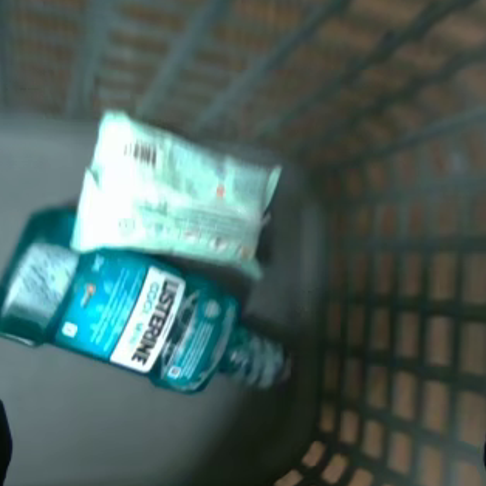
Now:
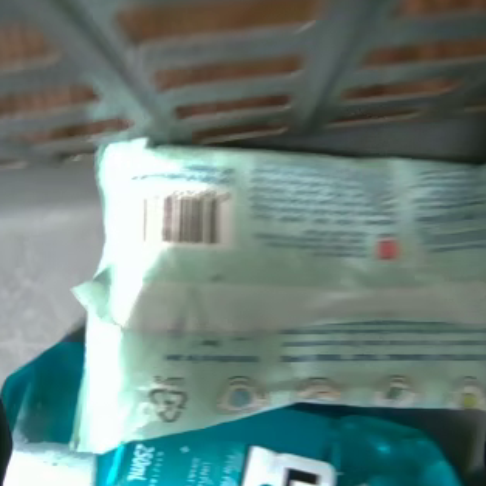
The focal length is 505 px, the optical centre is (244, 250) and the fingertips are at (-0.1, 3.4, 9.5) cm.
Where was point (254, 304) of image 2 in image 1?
[166, 197]
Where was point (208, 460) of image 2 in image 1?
[129, 268]
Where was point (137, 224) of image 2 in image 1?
[121, 148]
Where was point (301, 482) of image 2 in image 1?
[170, 285]
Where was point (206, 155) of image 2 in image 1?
[154, 129]
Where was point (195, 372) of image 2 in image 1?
[139, 217]
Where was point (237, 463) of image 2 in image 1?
[142, 272]
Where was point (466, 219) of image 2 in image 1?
[251, 187]
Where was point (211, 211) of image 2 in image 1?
[153, 152]
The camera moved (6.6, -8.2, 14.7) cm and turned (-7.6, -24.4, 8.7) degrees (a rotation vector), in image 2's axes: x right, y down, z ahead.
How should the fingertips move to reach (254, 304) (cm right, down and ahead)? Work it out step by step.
Same point in image 1: (166, 197)
Lens distortion: small
With the camera's turn undone = (166, 197) rotated by (7.6, 24.4, -8.7) degrees = (372, 121)
Disparity in y = 121 - 304 = -183 px
Pixels from centre = 121 - 250 = -129 px
Depth = (focal length * move down - pixels from centre * move ahead) / disparity = (505 * (-8.2) - (-129) * 14.7) / (-183) = (-4141 - (-1896.3)) / (-183) = -2244.7 / (-183) = 12.3 cm
Right of the camera = (x - centre x) * depth / focal length = (254 - 244) * 12.3 / 505 = 0.2 cm
Down from the camera = (y - centre y) * depth / focal length = (304 - 250) * 12.3 / 505 = 1.3 cm
Offset = (right, down, depth) - fingertips = (0.2, 1.3, 12.3) - (-0.1, 3.4, 9.5) = (0.3, -2.1, 2.8) cm
If I closed now, would that point be between the fingertips? no
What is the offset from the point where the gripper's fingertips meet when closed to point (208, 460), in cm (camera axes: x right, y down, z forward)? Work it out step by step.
Same point in image 1: (129, 268)
Lens distortion: small
With the camera's turn undone = (129, 268) rotated by (7.6, 24.4, -8.7) degrees = (346, 201)
Disparity in y = 201 - 460 = -259 px
Pixels from centre = 201 - 250 = -49 px
Depth = (focal length * move down - pixels from centre * move ahead) / disparity = (505 * (-8.2) - (-49) * 14.7) / (-259) = (-4141 - (-720.3)) / (-259) = -3420.7 / (-259) = 13.2 cm
Right of the camera = (x - centre x) * depth / focal length = (208 - 244) * 13.2 / 505 = -0.9 cm
Down from the camera = (y - centre y) * depth / focal length = (460 - 250) * 13.2 / 505 = 5.5 cm
Offset = (right, down, depth) - fingertips = (-0.9, 5.5, 13.2) - (-0.1, 3.4, 9.5) = (-0.8, 2.1, 3.7) cm
If I closed now, would that point be between the fingertips? no
